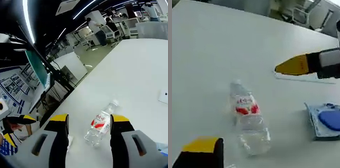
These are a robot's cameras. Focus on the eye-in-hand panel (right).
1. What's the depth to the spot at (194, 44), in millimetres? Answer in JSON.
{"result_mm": 517}
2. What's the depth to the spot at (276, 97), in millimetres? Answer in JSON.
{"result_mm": 454}
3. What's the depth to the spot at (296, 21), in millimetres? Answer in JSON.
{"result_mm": 2781}
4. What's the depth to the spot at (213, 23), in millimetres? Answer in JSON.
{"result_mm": 682}
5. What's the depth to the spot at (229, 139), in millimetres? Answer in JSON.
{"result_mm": 316}
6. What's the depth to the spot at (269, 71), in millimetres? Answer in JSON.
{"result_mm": 536}
